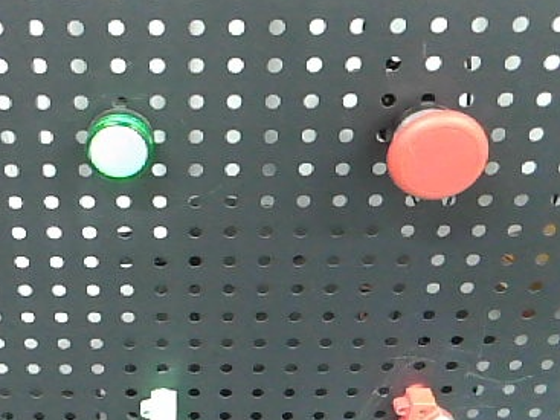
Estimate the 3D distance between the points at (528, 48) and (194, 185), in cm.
14.7
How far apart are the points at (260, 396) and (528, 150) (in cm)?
17.3
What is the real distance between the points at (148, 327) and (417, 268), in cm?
12.9
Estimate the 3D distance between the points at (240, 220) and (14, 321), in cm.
12.0
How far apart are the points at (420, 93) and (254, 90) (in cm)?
6.8
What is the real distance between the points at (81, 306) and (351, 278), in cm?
12.6
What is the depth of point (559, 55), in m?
0.301
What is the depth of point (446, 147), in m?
0.293
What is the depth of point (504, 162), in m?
0.323
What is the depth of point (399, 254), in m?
0.342
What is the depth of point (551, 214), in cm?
33.5
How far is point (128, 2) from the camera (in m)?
0.291
